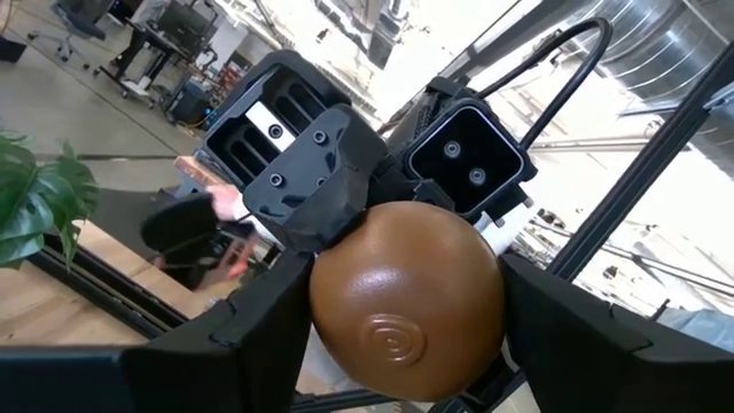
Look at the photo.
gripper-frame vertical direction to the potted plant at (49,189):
down
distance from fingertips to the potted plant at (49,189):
418 millimeters
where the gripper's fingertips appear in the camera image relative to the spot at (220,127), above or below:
below
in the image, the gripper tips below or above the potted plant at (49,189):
below
